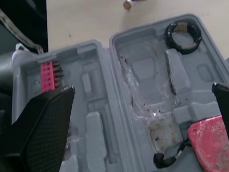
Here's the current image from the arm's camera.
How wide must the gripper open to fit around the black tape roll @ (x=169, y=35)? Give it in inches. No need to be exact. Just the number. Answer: 2
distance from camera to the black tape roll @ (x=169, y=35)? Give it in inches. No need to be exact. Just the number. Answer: 10
